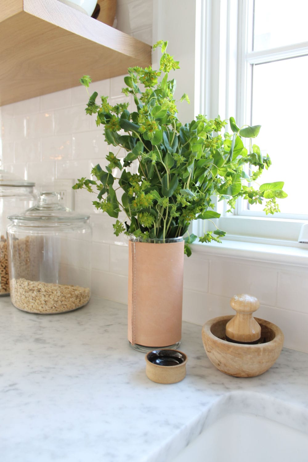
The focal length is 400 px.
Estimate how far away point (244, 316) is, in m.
0.761
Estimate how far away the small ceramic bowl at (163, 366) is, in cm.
73.6
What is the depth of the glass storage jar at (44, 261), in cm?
118.8
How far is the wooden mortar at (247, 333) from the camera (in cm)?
72.1
